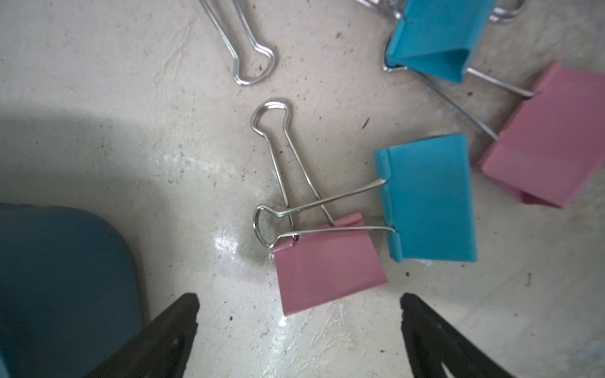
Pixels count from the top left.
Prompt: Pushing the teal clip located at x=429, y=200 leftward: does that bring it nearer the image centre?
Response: yes

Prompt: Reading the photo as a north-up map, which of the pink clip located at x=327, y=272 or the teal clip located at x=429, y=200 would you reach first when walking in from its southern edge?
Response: the pink clip

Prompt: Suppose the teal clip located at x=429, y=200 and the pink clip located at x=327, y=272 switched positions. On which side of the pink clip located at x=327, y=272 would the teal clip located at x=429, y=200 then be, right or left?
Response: left

